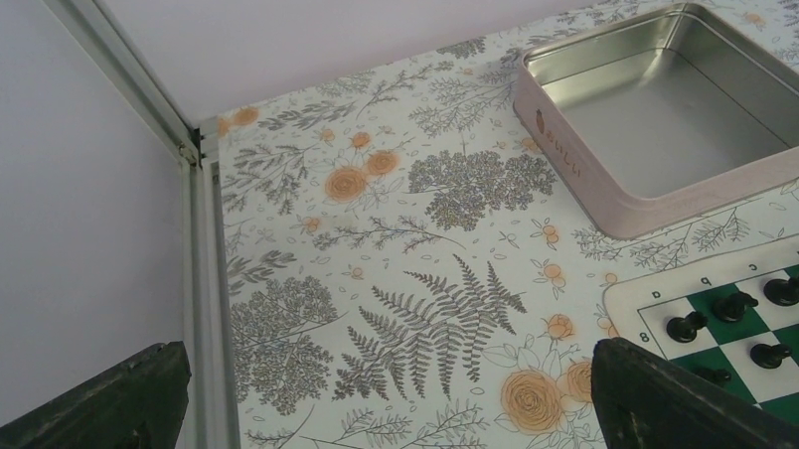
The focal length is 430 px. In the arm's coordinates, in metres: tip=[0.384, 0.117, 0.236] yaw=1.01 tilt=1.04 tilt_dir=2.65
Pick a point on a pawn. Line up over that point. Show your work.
Pawn: pixel (683, 327)
Spot straight below the gripper: below the picture
Offset right in the picture ≈ 0.172 m
Offset up in the picture ≈ 0.070 m
Picture right, in the arm's axes = (cos(yaw), sin(yaw)) = (cos(1.01), sin(1.01)) = (0.532, 0.847)
Picture up, in the arm's axes = (-sin(yaw), cos(yaw)) = (-0.847, 0.532)
Move = offset right × picture right + offset up × picture up = 0.172 × (0.532, 0.847) + 0.070 × (-0.847, 0.532) = (0.032, 0.183) m
Target = tip + move = (0.384, 0.117) + (0.032, 0.183) = (0.416, 0.300) m
Distance to move = √(0.032² + 0.183²) = 0.186 m
Lined up already (within 0.02 m)? 0.186 ≥ 0.02, so no
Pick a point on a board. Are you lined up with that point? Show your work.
Board: pixel (651, 299)
Spot straight below the gripper: below the picture
Offset right in the picture ≈ 0.165 m
Offset up in the picture ≈ 0.096 m
Picture right, in the arm's axes = (cos(yaw), sin(yaw)) = (cos(1.01), sin(1.01)) = (0.532, 0.847)
Picture up, in the arm's axes = (-sin(yaw), cos(yaw)) = (-0.847, 0.532)
Move = offset right × picture right + offset up × picture up = 0.165 × (0.532, 0.847) + 0.096 × (-0.847, 0.532) = (0.006, 0.191) m
Target = tip + move = (0.384, 0.117) + (0.006, 0.191) = (0.390, 0.308) m
Distance to move = √(0.006² + 0.191²) = 0.191 m
Lined up (within 0.02 m)? 0.191 ≥ 0.02, so no
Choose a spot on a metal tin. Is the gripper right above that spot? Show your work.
Metal tin: pixel (657, 101)
Spot straight below the gripper: below the picture
Offset right in the picture ≈ 0.237 m
Offset up in the picture ≈ 0.293 m
Picture right, in the arm's axes = (cos(yaw), sin(yaw)) = (cos(1.01), sin(1.01)) = (0.532, 0.847)
Picture up, in the arm's axes = (-sin(yaw), cos(yaw)) = (-0.847, 0.532)
Move = offset right × picture right + offset up × picture up = 0.237 × (0.532, 0.847) + 0.293 × (-0.847, 0.532) = (-0.122, 0.357) m
Target = tip + move = (0.384, 0.117) + (-0.122, 0.357) = (0.262, 0.474) m
Distance to move = √((-0.122)² + 0.357²) = 0.377 m
Lined up (within 0.02 m)? 0.377 ≥ 0.02, so no
